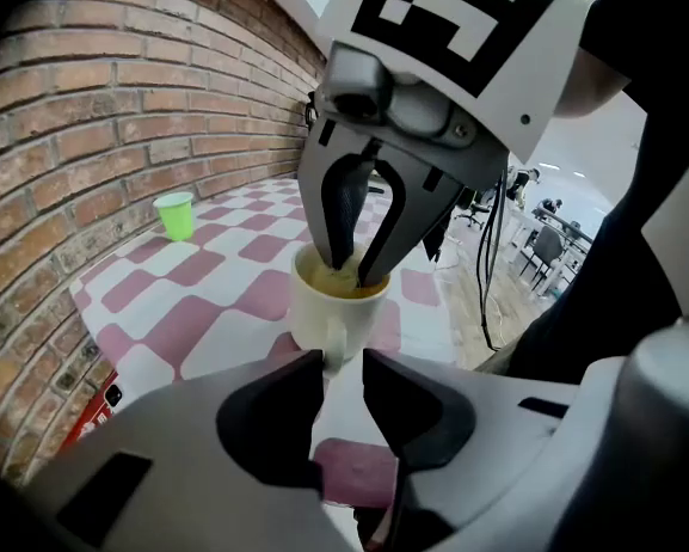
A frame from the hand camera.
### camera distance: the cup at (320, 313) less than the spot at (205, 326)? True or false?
True

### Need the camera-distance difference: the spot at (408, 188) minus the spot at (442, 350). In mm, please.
-101 millimeters

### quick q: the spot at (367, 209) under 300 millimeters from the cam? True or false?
False

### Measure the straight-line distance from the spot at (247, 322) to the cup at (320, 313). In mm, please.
121 millimeters

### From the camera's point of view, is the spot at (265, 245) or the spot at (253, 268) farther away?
The spot at (265, 245)

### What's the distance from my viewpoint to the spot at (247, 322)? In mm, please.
194 millimeters

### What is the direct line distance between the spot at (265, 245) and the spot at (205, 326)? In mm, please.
183 millimeters

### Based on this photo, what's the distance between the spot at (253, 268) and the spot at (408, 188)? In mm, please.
248 millimeters

